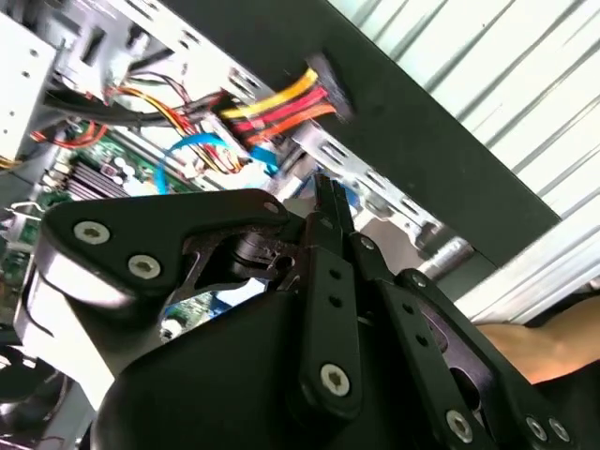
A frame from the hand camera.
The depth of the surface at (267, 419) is 6.1 cm.
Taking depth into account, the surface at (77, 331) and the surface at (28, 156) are 32.0 cm apart.
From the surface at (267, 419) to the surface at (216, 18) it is 12.8 cm.
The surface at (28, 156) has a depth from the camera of 31.4 cm.
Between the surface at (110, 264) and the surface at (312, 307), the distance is 4.0 cm.
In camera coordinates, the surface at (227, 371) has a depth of 6.5 cm.
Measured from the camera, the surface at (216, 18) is 13.0 cm away.
